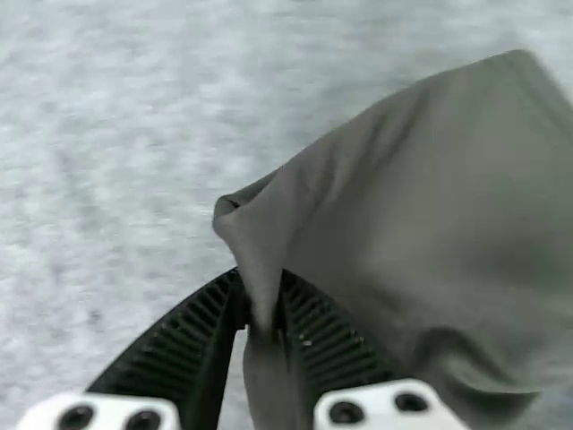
quick q: point (451, 260) under 3 inches from the cam? Yes or no? No
How far does point (337, 196) lie from the point of view of this shot? A rough figure will do. About 6 inches
From the camera's viewpoint, is point (185, 14) closer in than point (496, 167)? Yes or no? No
How far back from the lens is the olive shirt @ (420, 234)? A rough figure will do. About 6 inches
So how far away from us is point (304, 333) in this picture? A rough figure will do. About 4 inches
